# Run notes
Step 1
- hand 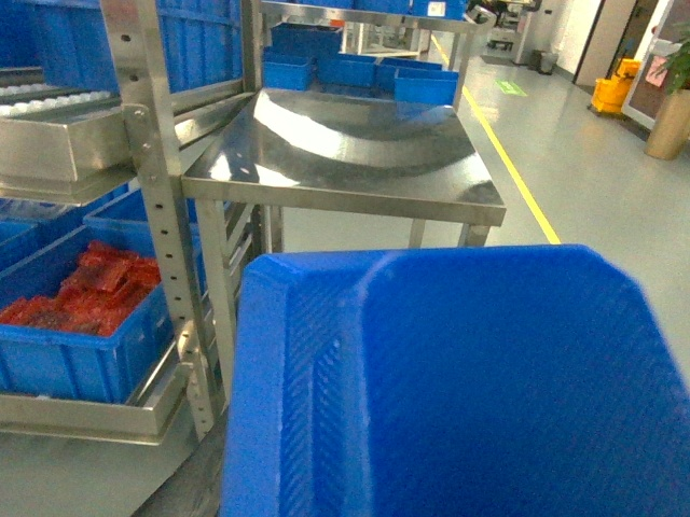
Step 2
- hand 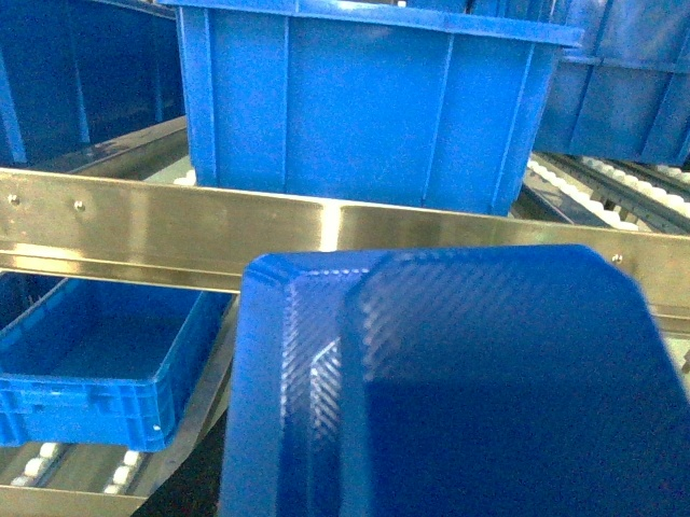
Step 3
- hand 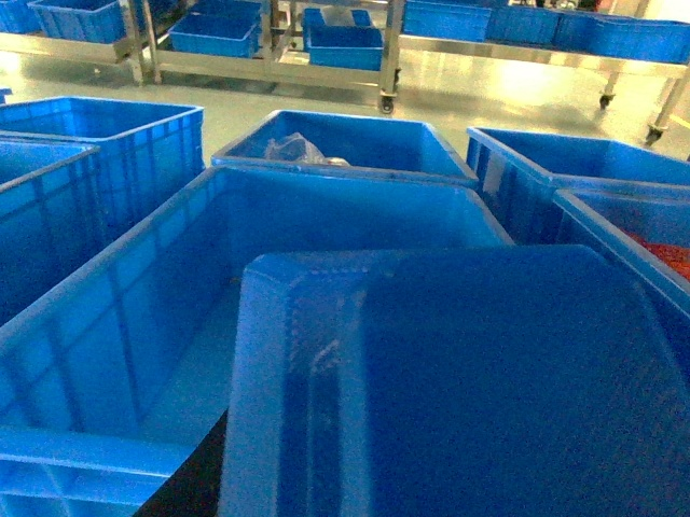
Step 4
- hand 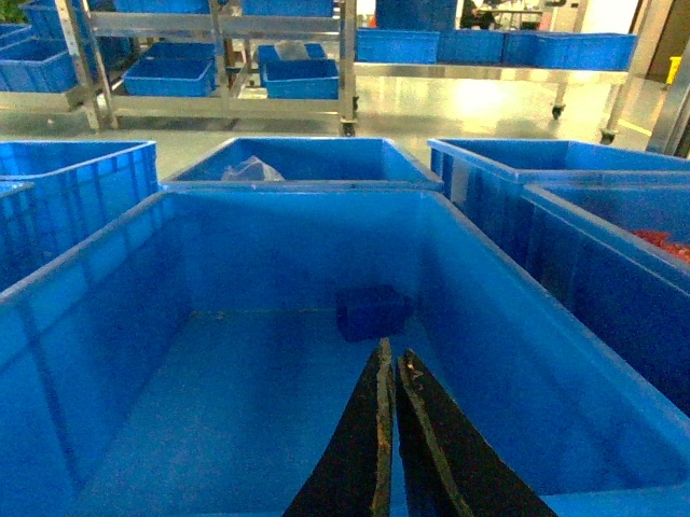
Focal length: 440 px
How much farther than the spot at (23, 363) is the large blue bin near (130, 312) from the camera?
0.13 m
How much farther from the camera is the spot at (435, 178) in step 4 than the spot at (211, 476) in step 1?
0.47 m
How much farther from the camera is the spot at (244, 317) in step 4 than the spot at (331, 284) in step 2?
0.45 m
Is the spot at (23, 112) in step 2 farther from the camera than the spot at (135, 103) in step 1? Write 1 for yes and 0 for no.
0
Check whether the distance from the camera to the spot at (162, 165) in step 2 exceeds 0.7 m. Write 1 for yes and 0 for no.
0
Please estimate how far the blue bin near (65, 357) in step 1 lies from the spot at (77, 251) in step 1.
0.45 m
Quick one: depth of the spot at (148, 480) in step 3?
0.17 m
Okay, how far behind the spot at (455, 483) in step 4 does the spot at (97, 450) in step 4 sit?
0.26 m
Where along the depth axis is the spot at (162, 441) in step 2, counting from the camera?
0.75 m
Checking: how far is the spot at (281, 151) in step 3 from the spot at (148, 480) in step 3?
0.66 m
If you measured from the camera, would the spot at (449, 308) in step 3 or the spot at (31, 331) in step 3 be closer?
the spot at (449, 308) in step 3
